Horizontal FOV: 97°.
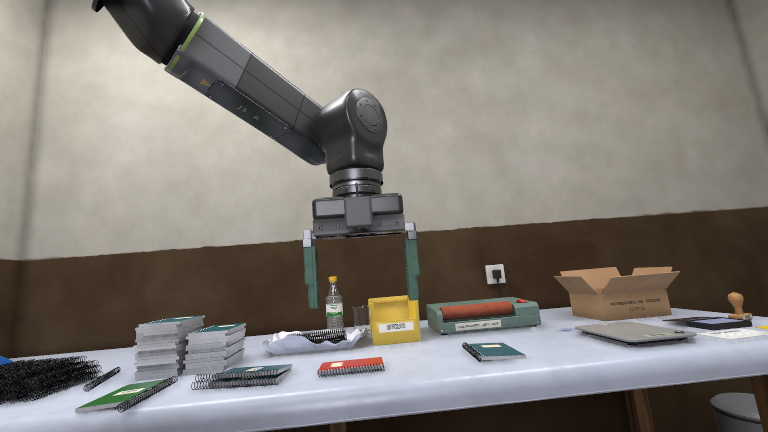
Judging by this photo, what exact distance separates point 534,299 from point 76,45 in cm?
245.7

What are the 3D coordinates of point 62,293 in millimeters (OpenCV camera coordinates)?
(-1346, 325, 1428)

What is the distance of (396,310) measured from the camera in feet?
4.131

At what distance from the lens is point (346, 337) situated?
108.9 centimetres

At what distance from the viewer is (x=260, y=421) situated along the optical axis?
0.627 meters

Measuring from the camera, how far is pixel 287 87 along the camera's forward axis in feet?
1.451

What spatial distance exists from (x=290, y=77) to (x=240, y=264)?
36.24 inches

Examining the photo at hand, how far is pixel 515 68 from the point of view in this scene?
1.749 metres

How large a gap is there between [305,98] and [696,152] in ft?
6.941

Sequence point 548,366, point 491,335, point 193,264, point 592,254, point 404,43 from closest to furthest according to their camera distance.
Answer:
1. point 548,366
2. point 491,335
3. point 193,264
4. point 592,254
5. point 404,43

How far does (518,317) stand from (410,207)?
0.679 meters

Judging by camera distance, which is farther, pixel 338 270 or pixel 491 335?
pixel 338 270

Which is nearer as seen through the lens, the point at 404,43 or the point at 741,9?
the point at 404,43

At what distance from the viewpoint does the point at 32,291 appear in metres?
1.423

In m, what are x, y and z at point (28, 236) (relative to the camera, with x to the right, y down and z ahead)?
(-1.522, 0.088, 1.460)

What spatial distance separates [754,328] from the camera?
85.2 centimetres

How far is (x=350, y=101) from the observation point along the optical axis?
41.7 centimetres

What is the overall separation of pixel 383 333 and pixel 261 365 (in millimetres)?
346

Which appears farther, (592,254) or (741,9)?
(741,9)

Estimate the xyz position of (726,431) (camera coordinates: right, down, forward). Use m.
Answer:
(1.305, 0.821, 1.300)

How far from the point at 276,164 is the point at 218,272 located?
21.32 inches

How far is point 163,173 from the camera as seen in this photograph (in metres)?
1.543

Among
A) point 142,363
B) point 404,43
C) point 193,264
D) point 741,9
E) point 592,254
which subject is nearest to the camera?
point 142,363
